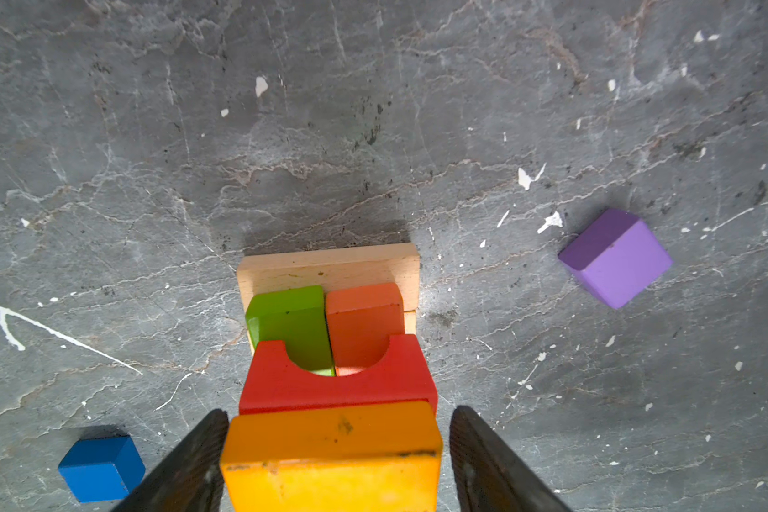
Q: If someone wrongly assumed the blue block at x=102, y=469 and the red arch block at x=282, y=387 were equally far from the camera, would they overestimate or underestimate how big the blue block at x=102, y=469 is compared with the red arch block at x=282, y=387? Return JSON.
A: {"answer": "underestimate"}
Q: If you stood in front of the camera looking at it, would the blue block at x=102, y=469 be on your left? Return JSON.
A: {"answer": "no"}
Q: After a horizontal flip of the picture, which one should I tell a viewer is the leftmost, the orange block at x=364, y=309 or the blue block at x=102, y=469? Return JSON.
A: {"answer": "the orange block"}
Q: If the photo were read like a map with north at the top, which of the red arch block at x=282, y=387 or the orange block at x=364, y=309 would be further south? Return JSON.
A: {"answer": "the red arch block"}
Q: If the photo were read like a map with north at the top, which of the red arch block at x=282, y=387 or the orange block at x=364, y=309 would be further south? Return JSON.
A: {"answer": "the red arch block"}
